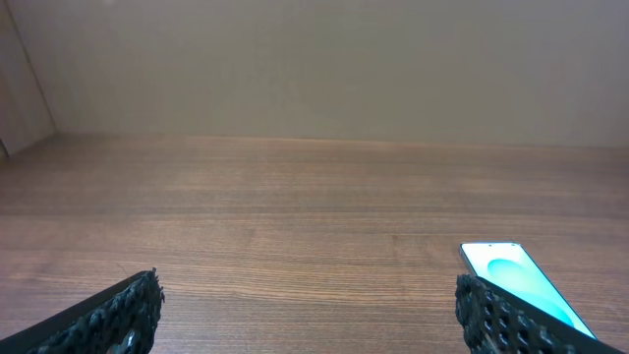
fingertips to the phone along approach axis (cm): 19
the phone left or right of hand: right
